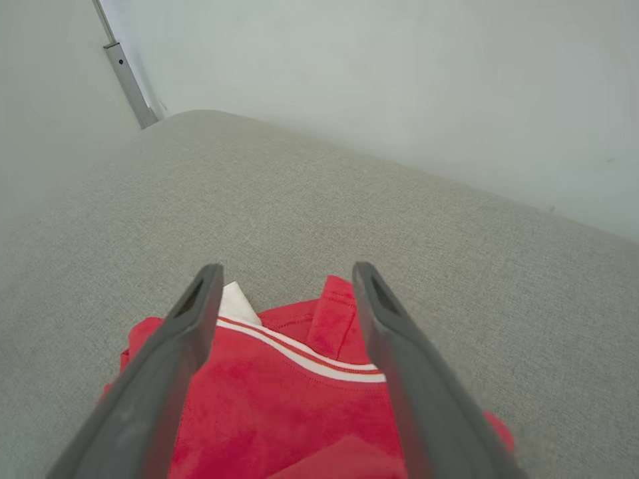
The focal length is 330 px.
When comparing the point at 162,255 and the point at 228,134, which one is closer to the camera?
the point at 162,255

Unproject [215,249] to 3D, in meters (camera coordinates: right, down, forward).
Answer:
(-0.095, 0.009, 0.294)

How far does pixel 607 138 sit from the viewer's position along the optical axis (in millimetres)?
373

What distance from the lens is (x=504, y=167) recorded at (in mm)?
462

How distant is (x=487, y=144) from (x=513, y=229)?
7.78 inches

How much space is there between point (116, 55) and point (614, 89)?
986mm

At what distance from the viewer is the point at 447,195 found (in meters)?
0.35

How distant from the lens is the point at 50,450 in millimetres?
204

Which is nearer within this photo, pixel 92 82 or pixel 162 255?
pixel 162 255

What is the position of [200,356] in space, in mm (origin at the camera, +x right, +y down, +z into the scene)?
(-30, 30, 81)

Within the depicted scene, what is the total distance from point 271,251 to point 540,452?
22.5cm

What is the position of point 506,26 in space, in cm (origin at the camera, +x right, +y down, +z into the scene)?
(20.7, -23.6, 36.1)

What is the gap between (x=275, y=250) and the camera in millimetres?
289

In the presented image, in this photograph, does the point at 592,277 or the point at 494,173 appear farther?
the point at 494,173

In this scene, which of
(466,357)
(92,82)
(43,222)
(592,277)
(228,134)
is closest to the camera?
(466,357)

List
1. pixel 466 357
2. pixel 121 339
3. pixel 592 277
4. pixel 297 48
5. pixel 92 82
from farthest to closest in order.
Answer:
pixel 92 82 → pixel 297 48 → pixel 592 277 → pixel 121 339 → pixel 466 357

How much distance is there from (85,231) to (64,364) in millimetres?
148

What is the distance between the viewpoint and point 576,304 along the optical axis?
24.9 centimetres

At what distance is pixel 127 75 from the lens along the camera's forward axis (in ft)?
2.70

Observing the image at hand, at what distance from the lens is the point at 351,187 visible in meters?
0.35

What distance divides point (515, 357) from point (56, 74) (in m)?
1.01

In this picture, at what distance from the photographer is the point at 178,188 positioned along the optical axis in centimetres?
36.4

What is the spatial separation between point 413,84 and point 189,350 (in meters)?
0.48
